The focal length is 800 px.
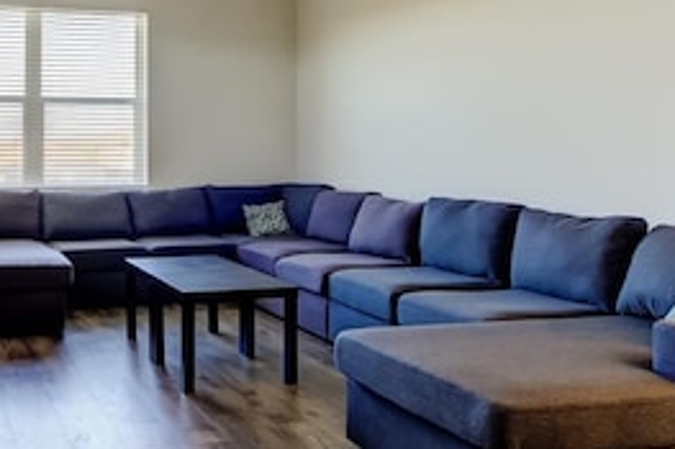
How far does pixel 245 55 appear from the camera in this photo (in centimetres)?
657

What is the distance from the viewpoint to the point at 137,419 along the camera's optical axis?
3282 mm

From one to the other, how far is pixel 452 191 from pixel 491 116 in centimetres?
56

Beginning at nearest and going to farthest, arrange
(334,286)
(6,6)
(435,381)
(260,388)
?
(435,381), (260,388), (334,286), (6,6)

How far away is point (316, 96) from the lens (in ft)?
21.4

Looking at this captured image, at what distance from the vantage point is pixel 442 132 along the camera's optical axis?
5.16 meters

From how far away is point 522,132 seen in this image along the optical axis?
4551 millimetres

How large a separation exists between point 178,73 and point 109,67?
0.57m

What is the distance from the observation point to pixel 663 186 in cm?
382

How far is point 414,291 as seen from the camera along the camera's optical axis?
4.09m

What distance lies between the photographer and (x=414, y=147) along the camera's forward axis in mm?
5423

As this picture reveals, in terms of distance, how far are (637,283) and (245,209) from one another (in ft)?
10.9

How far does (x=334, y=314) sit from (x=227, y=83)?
268 cm

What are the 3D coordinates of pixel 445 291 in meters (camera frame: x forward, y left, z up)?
(4.08, -0.47, -0.30)

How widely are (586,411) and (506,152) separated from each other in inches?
94.6

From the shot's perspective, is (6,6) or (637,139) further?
(6,6)

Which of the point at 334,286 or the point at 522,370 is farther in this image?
the point at 334,286

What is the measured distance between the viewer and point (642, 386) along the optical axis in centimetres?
260

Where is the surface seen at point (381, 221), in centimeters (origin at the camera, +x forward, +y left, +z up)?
(518, -24, 3)

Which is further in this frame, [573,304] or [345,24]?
[345,24]

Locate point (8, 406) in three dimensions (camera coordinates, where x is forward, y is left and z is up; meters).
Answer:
(3.32, 1.39, -0.78)

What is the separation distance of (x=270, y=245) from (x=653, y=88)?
2.64 meters

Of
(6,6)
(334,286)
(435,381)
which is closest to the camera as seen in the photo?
(435,381)
